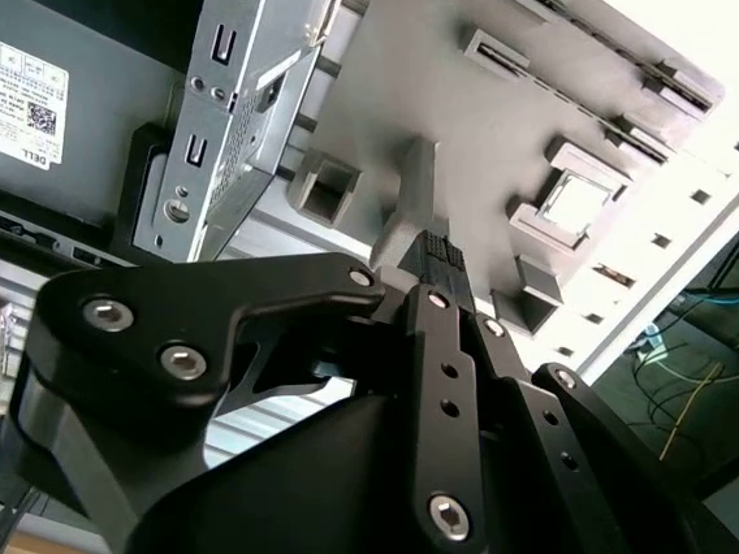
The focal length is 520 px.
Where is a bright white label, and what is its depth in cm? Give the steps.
Pixel: (27, 87)
Edge pixels: (28, 55), (28, 163)
Apparent size = 163 − 55 = 108 px
Physical size ≈ 4.1 cm
Distance = focal length × physical size / apparent size = 520 × 4.1 / 108 = 19.7 cm
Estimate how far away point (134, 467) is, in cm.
6.7
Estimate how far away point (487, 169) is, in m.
0.351
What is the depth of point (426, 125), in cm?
33.7
